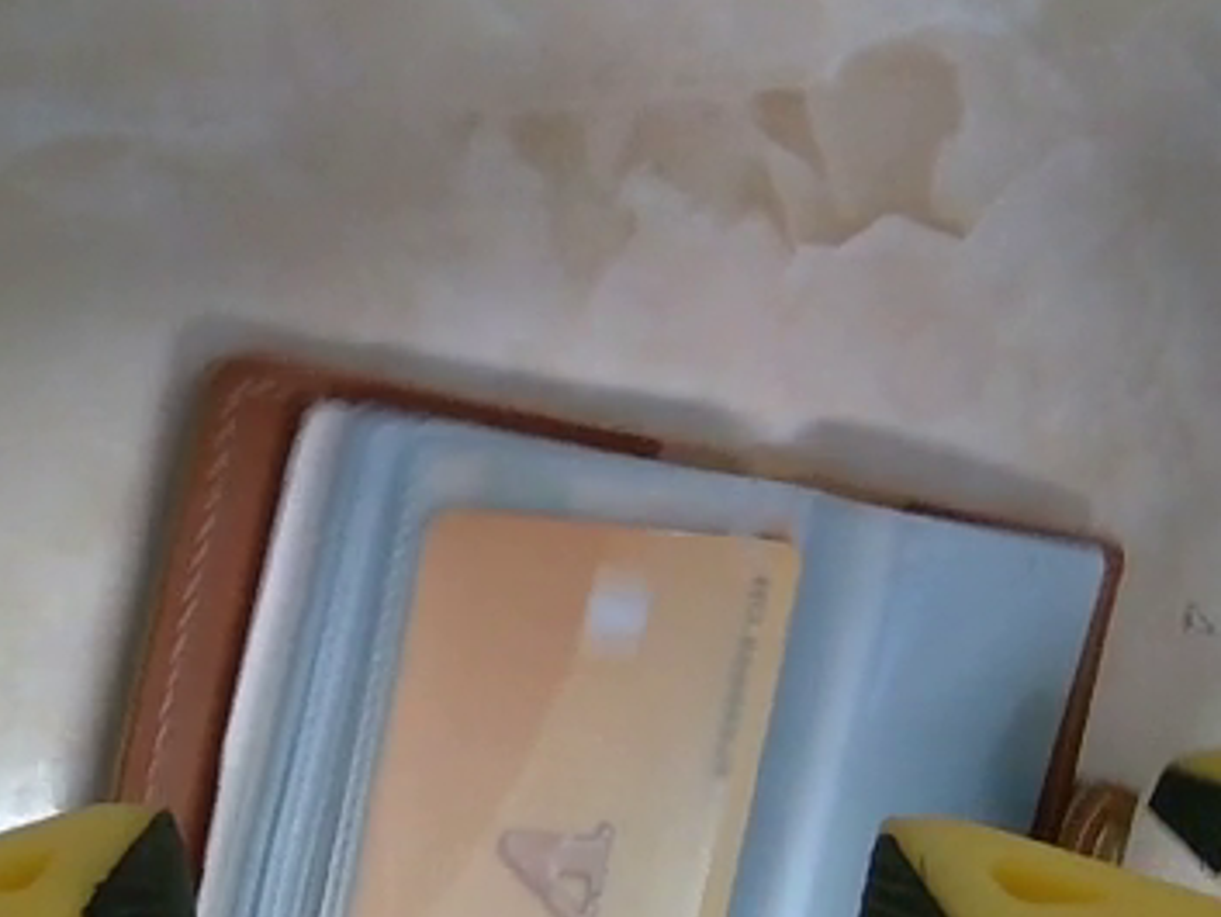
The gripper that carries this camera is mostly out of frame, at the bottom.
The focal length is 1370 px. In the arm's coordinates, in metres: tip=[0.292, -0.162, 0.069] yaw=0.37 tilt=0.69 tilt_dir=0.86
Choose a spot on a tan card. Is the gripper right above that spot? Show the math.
Tan card: pixel (586, 683)
Where the gripper would land: (217, 665)
Offset right in the image ≈ 0.040 m
Offset up in the image ≈ -0.008 m
Image right, in the arm's axes = (cos(yaw), sin(yaw)) = (cos(0.37), sin(0.37)) = (0.932, 0.362)
Image up, in the arm's axes = (-sin(yaw), cos(yaw)) = (-0.362, 0.932)
Move = offset right * image right + offset up * image up = 0.040 * (0.932, 0.362) + (-0.008) * (-0.362, 0.932) = (0.040, 0.007) m
Target = tip + move = (0.292, -0.162) + (0.040, 0.007) = (0.332, -0.155) m
Length of the move = sqrt(0.040^2 + 0.007^2) = 0.041 m
Lined up (within 0.02 m)? 0.041 >= 0.02, so no
